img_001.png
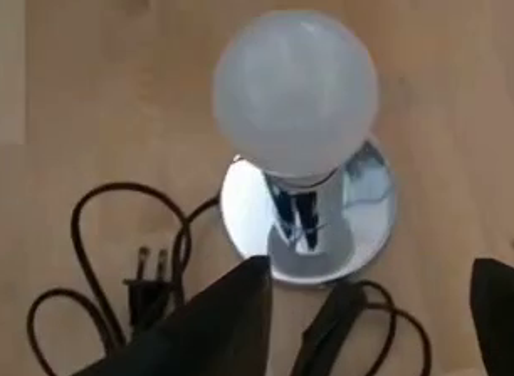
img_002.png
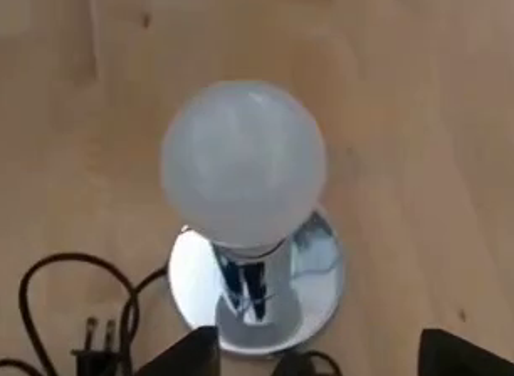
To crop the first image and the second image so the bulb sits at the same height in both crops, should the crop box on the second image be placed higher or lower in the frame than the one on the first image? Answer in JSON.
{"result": "lower"}
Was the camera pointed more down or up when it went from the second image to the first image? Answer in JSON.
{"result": "down"}
